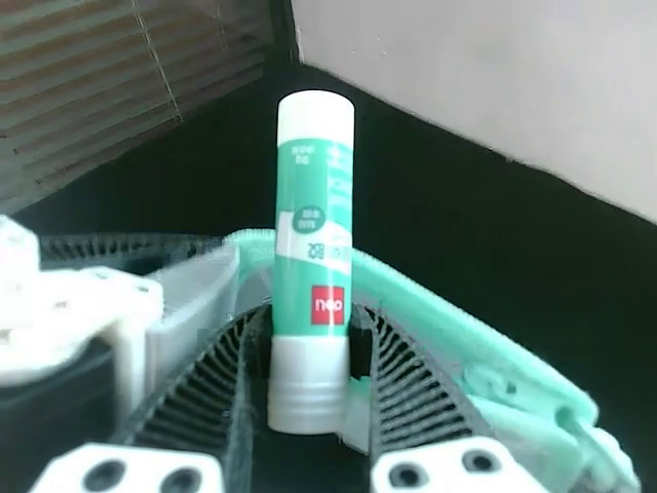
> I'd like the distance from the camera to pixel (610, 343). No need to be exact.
Roughly 36 cm from the viewpoint.
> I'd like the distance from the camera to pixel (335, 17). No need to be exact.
Roughly 57 cm from the viewpoint.
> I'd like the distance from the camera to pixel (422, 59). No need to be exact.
Roughly 51 cm from the viewpoint.
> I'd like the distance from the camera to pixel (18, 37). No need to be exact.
Roughly 45 cm from the viewpoint.
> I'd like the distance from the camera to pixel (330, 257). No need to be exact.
Roughly 13 cm from the viewpoint.
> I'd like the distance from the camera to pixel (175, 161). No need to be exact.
Roughly 57 cm from the viewpoint.
